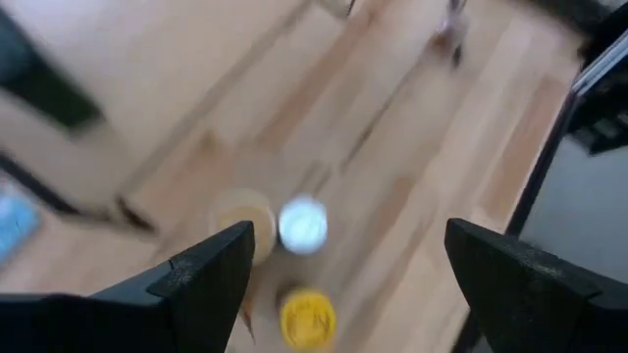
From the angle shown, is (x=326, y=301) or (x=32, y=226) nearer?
(x=326, y=301)

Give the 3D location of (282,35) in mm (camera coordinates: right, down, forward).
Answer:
(-48, -200, 440)

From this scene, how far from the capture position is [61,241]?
1.130 feet

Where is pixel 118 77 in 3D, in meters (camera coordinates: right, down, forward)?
(-0.246, -0.126, 0.391)

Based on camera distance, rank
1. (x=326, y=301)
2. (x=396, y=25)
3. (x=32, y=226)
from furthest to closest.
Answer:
(x=396, y=25) → (x=32, y=226) → (x=326, y=301)

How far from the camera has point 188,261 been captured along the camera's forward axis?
0.245 feet

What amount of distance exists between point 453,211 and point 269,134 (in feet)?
0.870

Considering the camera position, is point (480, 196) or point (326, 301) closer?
point (326, 301)

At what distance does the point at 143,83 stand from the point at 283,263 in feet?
0.926

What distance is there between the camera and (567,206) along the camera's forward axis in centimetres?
61.1

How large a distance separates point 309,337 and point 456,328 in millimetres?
230

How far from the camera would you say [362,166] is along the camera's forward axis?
41.9cm

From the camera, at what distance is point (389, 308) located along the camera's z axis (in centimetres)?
38.6

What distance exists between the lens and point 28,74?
0.620ft

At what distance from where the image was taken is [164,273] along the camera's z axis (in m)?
0.069

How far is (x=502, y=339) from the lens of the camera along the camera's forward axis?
0.078 metres

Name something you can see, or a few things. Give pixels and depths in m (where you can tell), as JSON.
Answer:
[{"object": "white lid", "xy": [301, 225], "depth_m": 0.282}, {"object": "yellow lid", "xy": [306, 319], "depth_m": 0.266}, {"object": "tan tin", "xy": [240, 216]}]

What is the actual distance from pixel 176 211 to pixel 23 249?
0.521 ft
